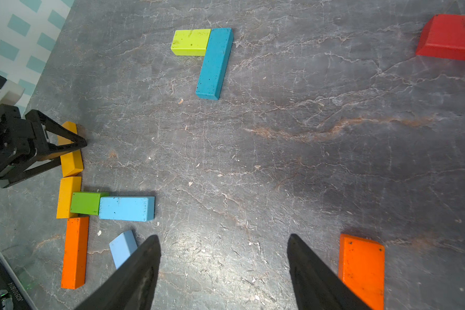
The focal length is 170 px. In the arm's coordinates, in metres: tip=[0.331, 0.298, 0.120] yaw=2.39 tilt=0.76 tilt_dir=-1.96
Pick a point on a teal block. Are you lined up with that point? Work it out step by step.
Teal block: at (213, 64)
Spot straight below the gripper: (255, 222)
Gap right in the picture ≈ -0.045 m
Gap up in the picture ≈ 0.183 m
Picture right, in the arm's axes = (cos(yaw), sin(yaw)) = (cos(2.39), sin(2.39)) = (-0.731, 0.683)
Picture up, in the arm's axes = (-sin(yaw), cos(yaw)) = (-0.683, -0.731)
Move = gap right × picture right + gap up × picture up = -0.045 × (-0.731, 0.683) + 0.183 × (-0.683, -0.731) = (-0.092, -0.165) m
New position = tip + move = (0.331, 0.298) + (-0.092, -0.165) = (0.239, 0.133) m
Length of the move = √((-0.092)² + (-0.165)²) = 0.189 m
Lined up (within 0.02 m)? 0.189 ≥ 0.02, so no
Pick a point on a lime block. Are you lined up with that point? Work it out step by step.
Lime block: at (190, 42)
Spot straight below the gripper: (255, 222)
Gap right in the picture ≈ -0.081 m
Gap up in the picture ≈ 0.224 m
Picture right, in the arm's axes = (cos(yaw), sin(yaw)) = (cos(2.39), sin(2.39)) = (-0.731, 0.683)
Picture up, in the arm's axes = (-sin(yaw), cos(yaw)) = (-0.683, -0.731)
Move = gap right × picture right + gap up × picture up = -0.081 × (-0.731, 0.683) + 0.224 × (-0.683, -0.731) = (-0.094, -0.219) m
New position = tip + move = (0.331, 0.298) + (-0.094, -0.219) = (0.237, 0.079) m
Length of the move = √((-0.094)² + (-0.219)²) = 0.238 m
Lined up (within 0.02 m)? 0.238 ≥ 0.02, so no
